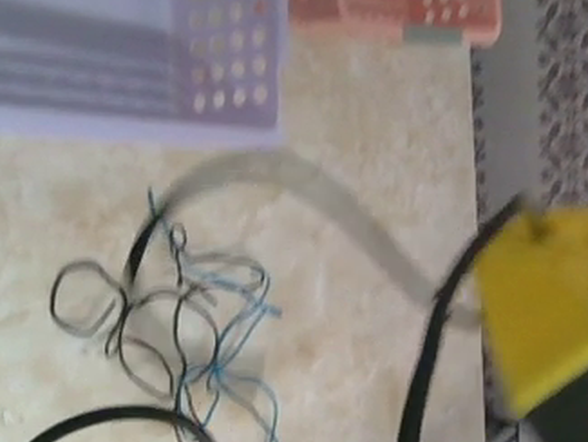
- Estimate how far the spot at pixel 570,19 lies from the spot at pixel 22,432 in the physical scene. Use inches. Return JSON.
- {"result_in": 24.4}
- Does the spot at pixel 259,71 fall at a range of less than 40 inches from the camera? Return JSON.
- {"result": true}
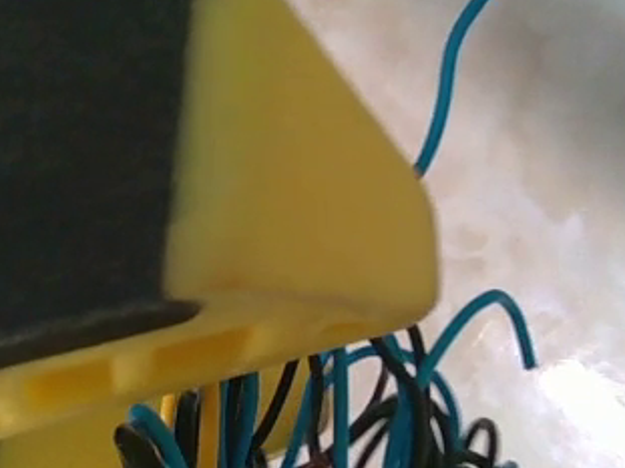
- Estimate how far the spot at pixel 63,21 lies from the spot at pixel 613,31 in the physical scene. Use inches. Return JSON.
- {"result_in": 7.3}
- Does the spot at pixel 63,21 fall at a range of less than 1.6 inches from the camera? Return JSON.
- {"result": false}
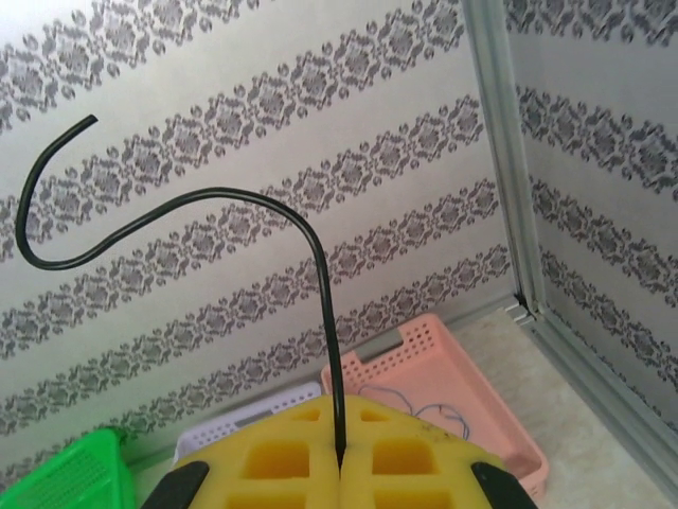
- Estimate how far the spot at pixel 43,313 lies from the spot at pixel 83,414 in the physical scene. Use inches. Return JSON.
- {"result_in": 8.8}
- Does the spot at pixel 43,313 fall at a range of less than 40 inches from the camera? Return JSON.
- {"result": true}
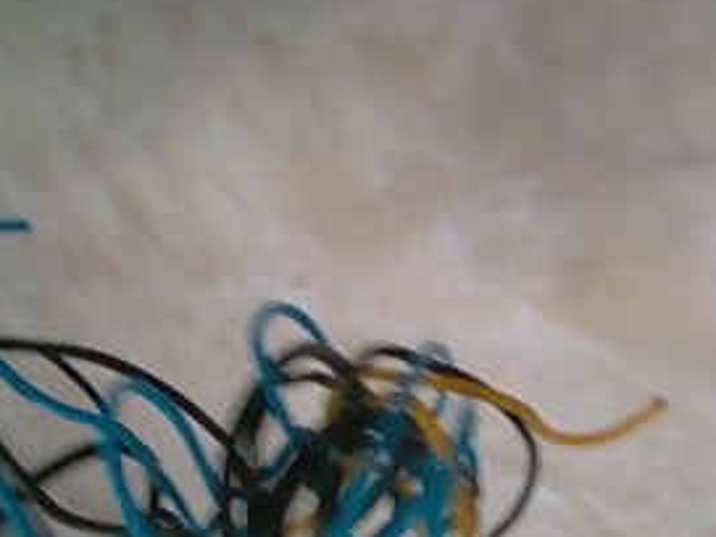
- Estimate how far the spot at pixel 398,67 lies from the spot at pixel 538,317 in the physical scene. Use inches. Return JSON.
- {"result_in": 2.5}
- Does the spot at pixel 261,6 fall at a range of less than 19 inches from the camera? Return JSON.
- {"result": true}
